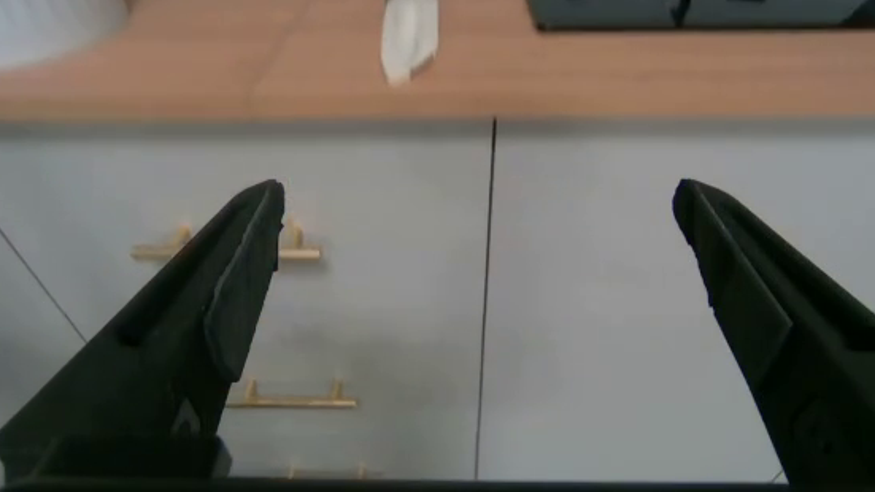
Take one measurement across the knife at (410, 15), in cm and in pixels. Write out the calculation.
True span ~ 3.8 cm
Edge pixels: (383, 15), (439, 15)
Apparent span = 439 - 383 = 56 px
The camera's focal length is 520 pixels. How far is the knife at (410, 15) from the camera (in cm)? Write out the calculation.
Depth = focal length * true span / apparent span = 520 * 3.8 / 56 = 35.3 cm
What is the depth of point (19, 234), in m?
0.432
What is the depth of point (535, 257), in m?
0.458
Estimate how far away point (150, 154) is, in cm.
37.1
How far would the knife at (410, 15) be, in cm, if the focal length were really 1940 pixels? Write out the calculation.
Depth = focal length * true span / apparent span = 1940 * 3.8 / 56 = 131.6 cm
